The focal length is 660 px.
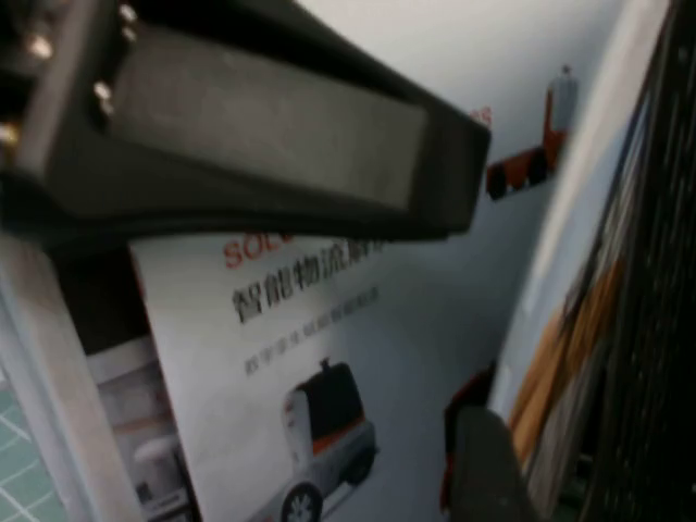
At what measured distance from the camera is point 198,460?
165 mm

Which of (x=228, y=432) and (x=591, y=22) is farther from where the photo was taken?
(x=591, y=22)

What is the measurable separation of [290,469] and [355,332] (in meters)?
0.044

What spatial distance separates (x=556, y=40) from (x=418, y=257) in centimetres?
9.0

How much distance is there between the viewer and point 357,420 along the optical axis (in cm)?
20.8

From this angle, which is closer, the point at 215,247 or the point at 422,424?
the point at 215,247

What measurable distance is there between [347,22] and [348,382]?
0.103 meters

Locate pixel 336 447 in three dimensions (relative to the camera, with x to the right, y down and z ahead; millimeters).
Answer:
(-1, 55, 203)

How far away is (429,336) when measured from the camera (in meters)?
0.226

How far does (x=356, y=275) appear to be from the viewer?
7.50 inches

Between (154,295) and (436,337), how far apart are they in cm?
11.4

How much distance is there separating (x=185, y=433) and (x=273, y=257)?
4.8cm

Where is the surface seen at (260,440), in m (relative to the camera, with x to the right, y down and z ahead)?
(-0.021, 0.047, 0.179)

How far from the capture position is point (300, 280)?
17.5cm

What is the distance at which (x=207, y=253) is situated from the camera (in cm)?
15.1

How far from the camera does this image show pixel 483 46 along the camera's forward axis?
7.96 inches

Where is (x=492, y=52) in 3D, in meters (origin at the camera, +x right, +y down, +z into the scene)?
(0.048, -0.067, 0.206)

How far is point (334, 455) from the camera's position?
20.3 cm

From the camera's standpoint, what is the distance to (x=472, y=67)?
0.662 ft

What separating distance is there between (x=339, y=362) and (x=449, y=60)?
3.74 inches
